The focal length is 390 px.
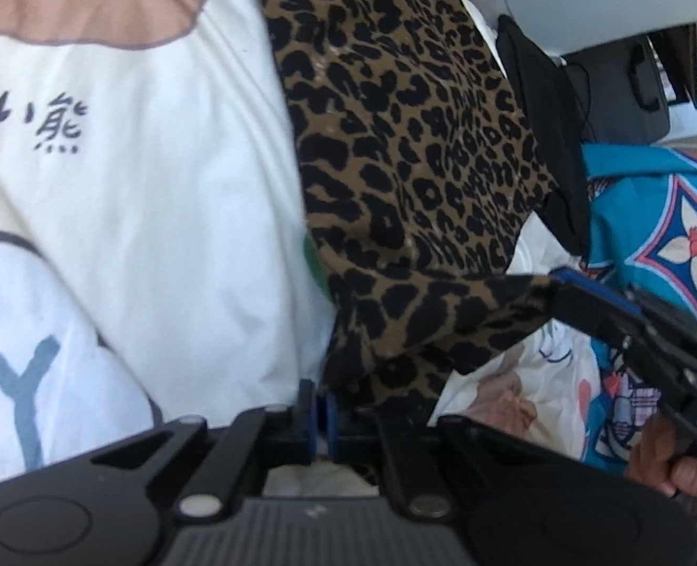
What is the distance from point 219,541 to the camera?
0.155ft

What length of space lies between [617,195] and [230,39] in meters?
0.578

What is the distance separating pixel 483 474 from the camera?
67 millimetres

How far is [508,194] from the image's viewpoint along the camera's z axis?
12.94 inches

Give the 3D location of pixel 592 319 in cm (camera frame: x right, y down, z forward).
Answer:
(9.8, 1.4, 13.2)

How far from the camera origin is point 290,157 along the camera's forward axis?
175 mm

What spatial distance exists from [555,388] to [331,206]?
0.363 meters

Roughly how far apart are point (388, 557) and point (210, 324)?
113mm

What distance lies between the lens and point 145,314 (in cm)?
12.3

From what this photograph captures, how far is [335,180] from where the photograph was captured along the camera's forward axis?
0.177m

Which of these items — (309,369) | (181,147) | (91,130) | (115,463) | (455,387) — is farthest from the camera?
(455,387)

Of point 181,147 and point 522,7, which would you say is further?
point 522,7

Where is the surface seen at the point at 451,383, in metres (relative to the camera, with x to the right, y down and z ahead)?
(0.066, 0.063, 0.233)

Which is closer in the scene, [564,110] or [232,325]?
[232,325]

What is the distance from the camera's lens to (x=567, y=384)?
0.417 meters

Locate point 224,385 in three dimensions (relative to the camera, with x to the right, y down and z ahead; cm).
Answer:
(-4.8, 4.0, 14.1)

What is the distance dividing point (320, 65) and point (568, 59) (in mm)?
804

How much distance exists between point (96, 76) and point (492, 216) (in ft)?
0.936

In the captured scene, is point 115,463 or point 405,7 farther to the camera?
point 405,7

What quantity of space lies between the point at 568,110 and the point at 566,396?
41.4 cm

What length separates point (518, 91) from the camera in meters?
0.394

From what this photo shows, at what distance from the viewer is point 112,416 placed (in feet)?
0.354

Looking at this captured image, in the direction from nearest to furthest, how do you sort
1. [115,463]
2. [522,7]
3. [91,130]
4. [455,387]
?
[115,463]
[91,130]
[455,387]
[522,7]
